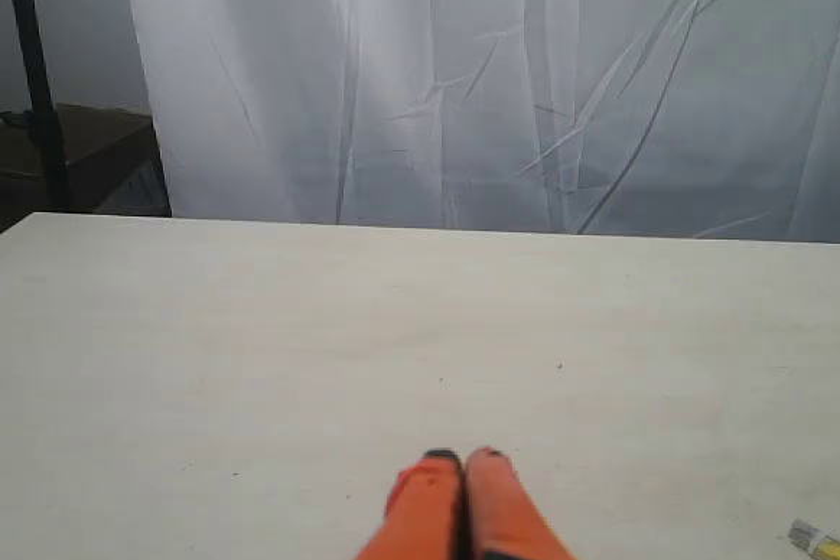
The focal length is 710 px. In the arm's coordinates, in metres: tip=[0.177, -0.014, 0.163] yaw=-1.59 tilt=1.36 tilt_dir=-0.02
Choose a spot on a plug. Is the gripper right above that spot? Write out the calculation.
Plug: pixel (811, 539)
Spot straight below the gripper: below the picture
Gap right in the picture ≈ 0.182 m
Gap up in the picture ≈ 0.158 m
Picture right, in the arm's axes = (cos(yaw), sin(yaw)) = (cos(-1.59), sin(-1.59)) = (-0.019, -1.000)
Picture up, in the arm's axes = (-sin(yaw), cos(yaw)) = (1.000, -0.019)
Move = gap right × picture right + gap up × picture up = 0.182 × (-0.019, -1.000) + 0.158 × (1.000, -0.019) = (0.155, -0.185) m
Goal = tip + move = (0.177, -0.014) + (0.155, -0.185) = (0.332, -0.199) m
Length of the move = √(0.155² + (-0.185)²) = 0.241 m
Lined up (within 0.02 m)? 0.241 ≥ 0.02, so no
